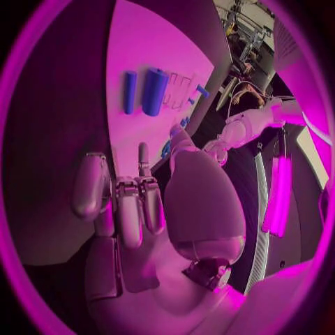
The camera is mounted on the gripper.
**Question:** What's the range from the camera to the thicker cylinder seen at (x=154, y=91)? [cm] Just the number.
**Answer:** 11.7

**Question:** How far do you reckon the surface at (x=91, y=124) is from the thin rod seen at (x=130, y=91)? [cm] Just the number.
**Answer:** 6.4

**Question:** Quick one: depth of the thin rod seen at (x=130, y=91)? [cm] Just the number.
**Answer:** 9.9

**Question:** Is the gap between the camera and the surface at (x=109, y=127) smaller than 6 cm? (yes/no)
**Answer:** no

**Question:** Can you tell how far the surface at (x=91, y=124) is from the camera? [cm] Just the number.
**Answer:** 10.0

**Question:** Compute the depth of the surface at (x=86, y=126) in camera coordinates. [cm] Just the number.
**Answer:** 9.5

